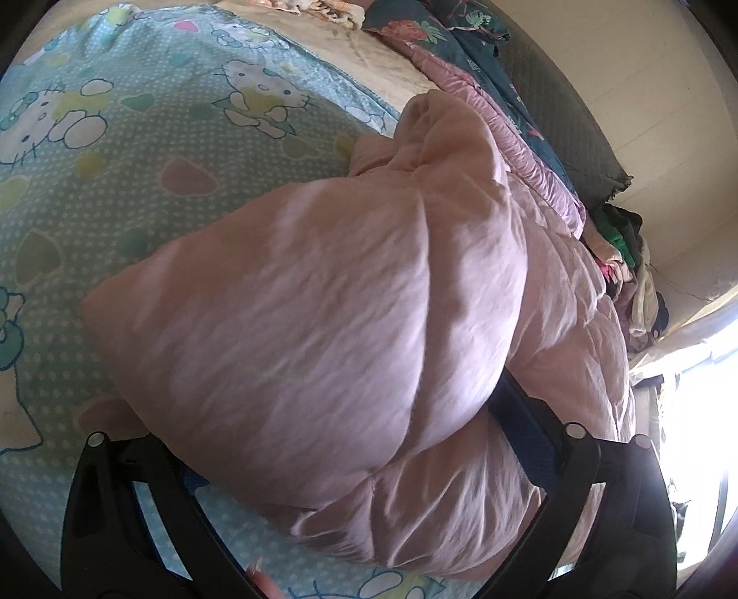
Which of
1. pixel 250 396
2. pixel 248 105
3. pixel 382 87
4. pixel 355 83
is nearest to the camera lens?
pixel 250 396

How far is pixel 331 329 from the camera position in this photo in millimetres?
61

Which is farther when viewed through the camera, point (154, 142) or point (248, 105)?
point (248, 105)

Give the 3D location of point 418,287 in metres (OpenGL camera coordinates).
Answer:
(0.013, 0.001, -0.071)

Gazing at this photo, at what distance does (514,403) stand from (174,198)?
170 mm

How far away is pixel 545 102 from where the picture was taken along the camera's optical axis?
3.721 feet

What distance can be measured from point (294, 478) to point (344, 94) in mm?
347

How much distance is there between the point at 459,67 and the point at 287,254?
1.018m

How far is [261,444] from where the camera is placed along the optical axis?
5.4cm

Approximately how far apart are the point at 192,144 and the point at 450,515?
216 mm

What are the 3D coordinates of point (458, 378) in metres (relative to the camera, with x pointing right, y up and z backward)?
(0.025, -0.024, -0.074)

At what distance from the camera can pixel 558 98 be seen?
3.597 ft

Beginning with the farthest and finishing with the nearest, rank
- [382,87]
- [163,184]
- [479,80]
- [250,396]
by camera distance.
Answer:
[479,80], [382,87], [163,184], [250,396]

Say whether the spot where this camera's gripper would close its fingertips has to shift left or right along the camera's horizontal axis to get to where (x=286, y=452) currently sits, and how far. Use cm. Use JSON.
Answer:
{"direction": "left", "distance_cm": 1.8}

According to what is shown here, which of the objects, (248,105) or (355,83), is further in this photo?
(355,83)

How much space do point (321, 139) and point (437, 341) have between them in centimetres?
18.9

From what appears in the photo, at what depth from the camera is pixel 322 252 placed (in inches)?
2.50

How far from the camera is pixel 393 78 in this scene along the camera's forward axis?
451 mm

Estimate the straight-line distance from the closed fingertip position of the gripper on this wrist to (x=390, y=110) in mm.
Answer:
323

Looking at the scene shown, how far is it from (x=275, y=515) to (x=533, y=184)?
110.2 centimetres

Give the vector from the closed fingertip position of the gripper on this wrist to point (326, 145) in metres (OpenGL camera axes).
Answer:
(-0.032, 0.148, -0.065)

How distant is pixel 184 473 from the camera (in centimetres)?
5.2

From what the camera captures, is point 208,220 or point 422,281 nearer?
point 422,281

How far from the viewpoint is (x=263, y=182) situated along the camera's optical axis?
0.148m

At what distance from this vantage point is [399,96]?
39.5 cm

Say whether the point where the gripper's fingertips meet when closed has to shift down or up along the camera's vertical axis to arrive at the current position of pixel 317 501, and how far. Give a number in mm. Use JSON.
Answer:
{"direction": "down", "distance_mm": 22}

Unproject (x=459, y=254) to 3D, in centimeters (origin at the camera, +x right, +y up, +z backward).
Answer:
(2.5, 1.1, -7.5)
